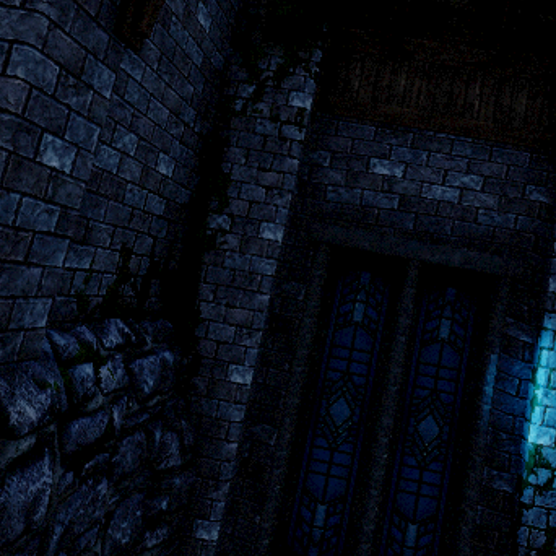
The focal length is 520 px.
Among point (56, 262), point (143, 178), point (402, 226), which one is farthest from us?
point (402, 226)

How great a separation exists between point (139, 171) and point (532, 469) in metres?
4.61

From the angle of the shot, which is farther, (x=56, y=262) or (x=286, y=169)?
(x=286, y=169)

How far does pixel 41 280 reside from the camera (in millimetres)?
3421

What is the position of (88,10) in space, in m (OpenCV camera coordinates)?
(-1.09, -1.60, 3.16)

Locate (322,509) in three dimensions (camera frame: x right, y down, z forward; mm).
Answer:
(554, 2475, 6018)

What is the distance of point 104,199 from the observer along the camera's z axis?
435cm

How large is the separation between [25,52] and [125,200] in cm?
188

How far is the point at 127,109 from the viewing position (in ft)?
14.2

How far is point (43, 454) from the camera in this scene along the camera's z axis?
3.48m

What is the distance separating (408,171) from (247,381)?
2815 millimetres

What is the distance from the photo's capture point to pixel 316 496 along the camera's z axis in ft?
19.8

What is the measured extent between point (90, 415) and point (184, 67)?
10.3 feet

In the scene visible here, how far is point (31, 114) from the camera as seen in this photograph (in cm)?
298

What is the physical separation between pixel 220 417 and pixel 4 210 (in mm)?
3285

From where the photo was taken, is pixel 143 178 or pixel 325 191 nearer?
pixel 143 178

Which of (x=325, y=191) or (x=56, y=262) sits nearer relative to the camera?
(x=56, y=262)

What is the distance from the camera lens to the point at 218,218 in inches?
226

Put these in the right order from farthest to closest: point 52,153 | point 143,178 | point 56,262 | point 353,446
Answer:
1. point 353,446
2. point 143,178
3. point 56,262
4. point 52,153

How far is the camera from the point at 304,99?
559cm

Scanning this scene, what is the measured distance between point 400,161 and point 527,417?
3007mm

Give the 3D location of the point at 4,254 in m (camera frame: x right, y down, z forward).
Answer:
(-1.40, -0.16, 3.08)

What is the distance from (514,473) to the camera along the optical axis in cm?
525
